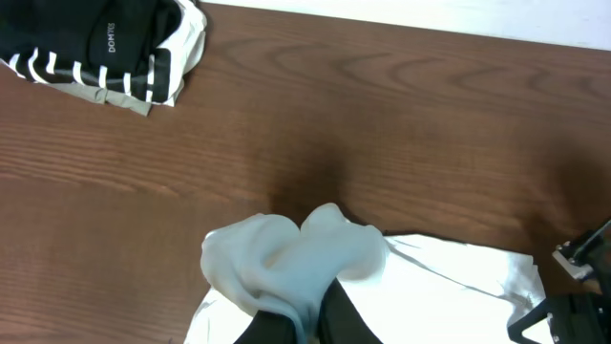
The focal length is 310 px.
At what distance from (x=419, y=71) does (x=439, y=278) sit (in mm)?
331

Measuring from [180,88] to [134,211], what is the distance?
19.4 cm

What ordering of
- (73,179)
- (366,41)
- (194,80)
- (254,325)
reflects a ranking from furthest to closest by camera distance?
(366,41), (194,80), (73,179), (254,325)

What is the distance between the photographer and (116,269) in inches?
15.40

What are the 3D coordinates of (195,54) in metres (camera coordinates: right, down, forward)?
(-0.177, -0.184, 0.484)

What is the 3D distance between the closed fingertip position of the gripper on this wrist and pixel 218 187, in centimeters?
36.1

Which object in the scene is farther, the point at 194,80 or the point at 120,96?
the point at 194,80

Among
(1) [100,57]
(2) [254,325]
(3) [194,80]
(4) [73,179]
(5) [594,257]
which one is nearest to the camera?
(2) [254,325]

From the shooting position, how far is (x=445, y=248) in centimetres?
41.1

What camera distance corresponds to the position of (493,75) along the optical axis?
0.525m

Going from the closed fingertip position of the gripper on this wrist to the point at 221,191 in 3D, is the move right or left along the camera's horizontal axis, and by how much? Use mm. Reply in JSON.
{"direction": "left", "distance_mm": 120}

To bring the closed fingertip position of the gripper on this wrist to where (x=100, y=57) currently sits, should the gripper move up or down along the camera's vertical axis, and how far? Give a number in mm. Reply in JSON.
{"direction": "up", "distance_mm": 175}

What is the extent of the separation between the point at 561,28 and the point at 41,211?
84.8 cm

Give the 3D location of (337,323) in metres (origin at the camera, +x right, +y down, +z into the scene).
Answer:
(0.006, 0.031, 0.063)

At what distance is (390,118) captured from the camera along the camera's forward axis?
1.595ft

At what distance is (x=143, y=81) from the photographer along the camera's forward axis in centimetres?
42.2

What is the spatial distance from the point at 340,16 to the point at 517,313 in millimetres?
522

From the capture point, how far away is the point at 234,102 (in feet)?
1.575

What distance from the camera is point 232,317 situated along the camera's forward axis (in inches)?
14.61

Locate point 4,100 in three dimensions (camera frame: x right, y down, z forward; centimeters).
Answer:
(-45.4, -10.7, 46.0)

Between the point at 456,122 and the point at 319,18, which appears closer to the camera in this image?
the point at 456,122

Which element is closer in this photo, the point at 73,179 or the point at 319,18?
the point at 73,179

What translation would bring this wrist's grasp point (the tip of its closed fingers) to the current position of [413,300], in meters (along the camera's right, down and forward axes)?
(0.132, 0.124, 0.286)

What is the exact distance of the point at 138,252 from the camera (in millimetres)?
399

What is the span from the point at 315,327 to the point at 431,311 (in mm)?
361

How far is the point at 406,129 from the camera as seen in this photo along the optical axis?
18.94 inches

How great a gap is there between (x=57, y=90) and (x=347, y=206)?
474mm
